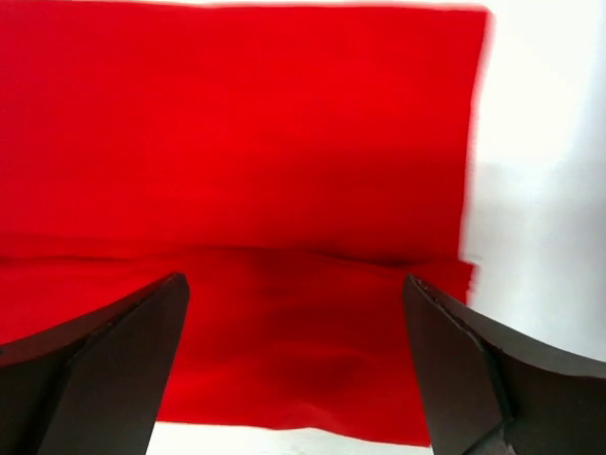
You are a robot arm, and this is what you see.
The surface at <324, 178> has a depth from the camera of 20.8 cm.
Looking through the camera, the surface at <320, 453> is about 23.7 cm away.
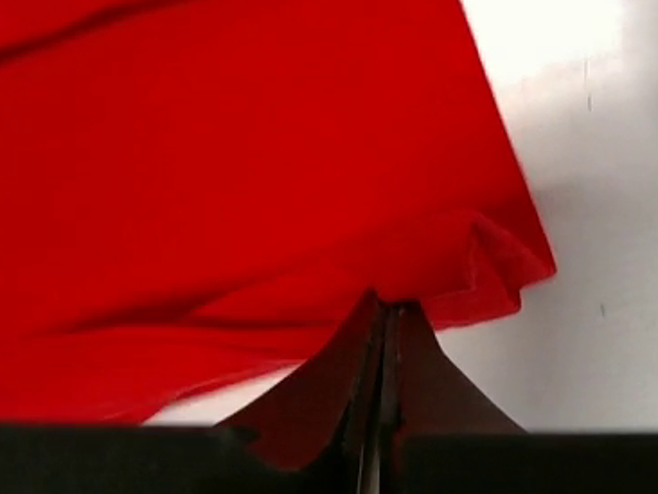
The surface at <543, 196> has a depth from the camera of 21.1 cm.
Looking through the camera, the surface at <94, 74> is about 23.5 cm away.
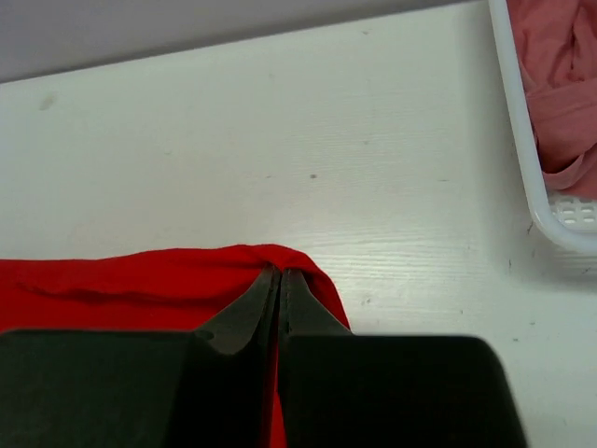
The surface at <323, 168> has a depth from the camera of 43.4 cm.
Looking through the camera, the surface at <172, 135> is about 50.3 cm away.
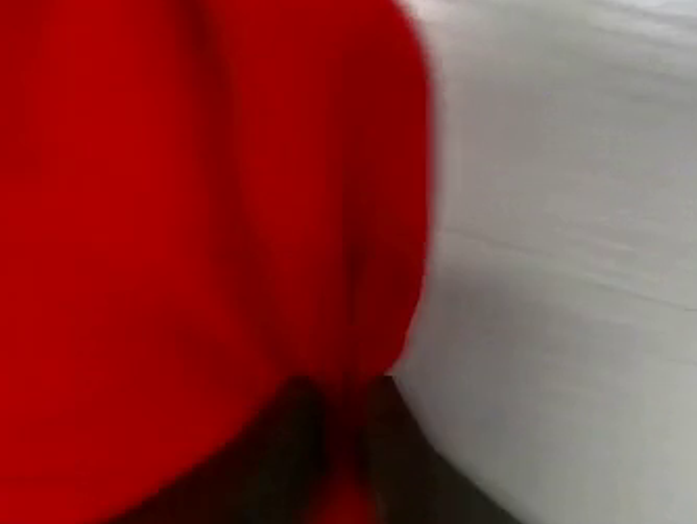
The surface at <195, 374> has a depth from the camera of 15.1 cm.
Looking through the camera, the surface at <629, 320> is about 13.6 cm away.
